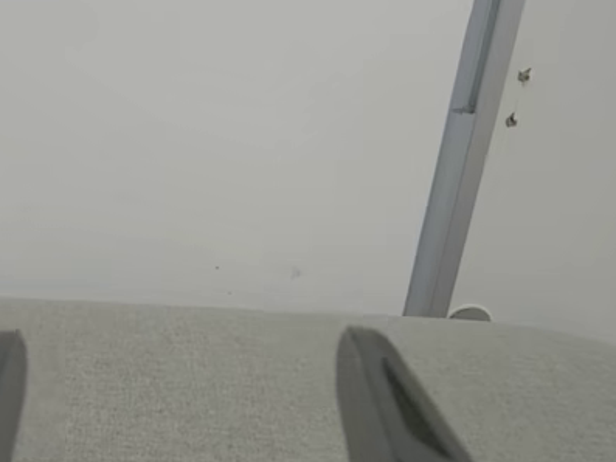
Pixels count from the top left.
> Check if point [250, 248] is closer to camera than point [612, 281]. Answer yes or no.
yes
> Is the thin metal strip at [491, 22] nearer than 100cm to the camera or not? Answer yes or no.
yes
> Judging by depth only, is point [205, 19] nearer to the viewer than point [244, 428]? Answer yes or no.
no
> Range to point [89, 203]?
around 59.7cm
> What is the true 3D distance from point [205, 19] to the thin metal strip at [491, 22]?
around 22.5cm
